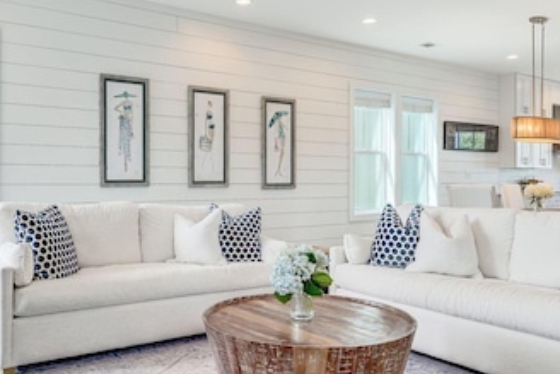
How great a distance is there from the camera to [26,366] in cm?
327

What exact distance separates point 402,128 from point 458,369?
15.4 ft

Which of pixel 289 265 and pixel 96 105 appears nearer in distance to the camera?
pixel 289 265

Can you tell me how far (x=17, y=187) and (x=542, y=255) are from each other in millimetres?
3953

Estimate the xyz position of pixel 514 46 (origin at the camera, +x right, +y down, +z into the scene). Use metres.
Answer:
(2.83, -1.67, 7.27)

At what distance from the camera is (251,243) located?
14.7 ft

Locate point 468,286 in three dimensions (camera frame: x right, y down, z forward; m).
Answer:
(1.12, 0.60, 3.42)

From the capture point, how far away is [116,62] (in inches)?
204

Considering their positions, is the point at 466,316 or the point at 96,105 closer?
the point at 466,316

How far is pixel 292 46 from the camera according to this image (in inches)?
258

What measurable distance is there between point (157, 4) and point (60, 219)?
8.59 feet

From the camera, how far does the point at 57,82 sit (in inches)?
189

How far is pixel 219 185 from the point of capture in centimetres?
588

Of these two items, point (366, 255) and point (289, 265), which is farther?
point (366, 255)

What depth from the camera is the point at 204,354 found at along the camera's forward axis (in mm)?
3586

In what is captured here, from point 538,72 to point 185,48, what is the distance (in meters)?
5.66

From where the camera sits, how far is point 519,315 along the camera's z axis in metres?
3.03

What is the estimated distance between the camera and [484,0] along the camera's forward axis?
5.58 metres

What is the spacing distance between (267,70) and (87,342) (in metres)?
3.81

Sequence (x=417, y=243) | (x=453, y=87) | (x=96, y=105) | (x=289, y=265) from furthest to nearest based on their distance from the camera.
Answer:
(x=453, y=87), (x=96, y=105), (x=417, y=243), (x=289, y=265)

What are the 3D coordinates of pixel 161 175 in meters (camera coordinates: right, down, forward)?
(-1.15, -0.11, 5.42)

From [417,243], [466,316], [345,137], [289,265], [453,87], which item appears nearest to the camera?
[289,265]

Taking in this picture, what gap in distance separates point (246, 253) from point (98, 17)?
2.52 metres
